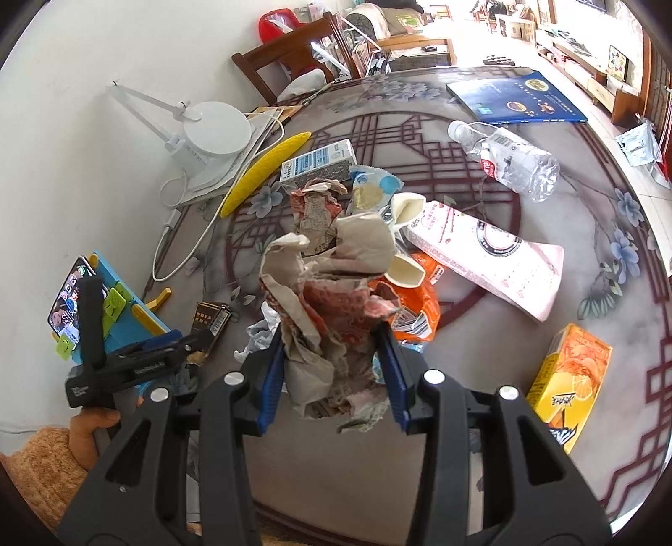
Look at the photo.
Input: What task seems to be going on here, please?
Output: Picking up rubbish from a table
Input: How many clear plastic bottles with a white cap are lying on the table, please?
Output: One bottle
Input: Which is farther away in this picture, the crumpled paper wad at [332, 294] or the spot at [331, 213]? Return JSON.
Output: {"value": "spot at [331, 213]"}
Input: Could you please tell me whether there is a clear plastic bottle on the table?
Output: Yes, a clear plastic bottle is lying on the table.
